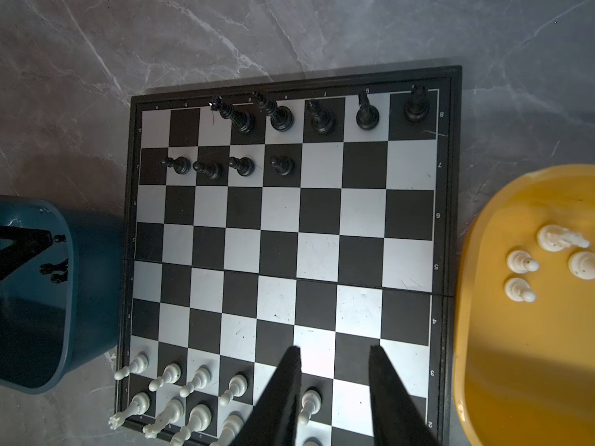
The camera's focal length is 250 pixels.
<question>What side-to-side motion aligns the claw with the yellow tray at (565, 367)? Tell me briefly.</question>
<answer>0.165m right.</answer>
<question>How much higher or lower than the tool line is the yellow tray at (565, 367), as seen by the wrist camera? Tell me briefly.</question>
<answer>Should be 0.082m down.</answer>
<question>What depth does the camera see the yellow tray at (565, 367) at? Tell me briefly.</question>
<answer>Depth: 0.177m.</answer>
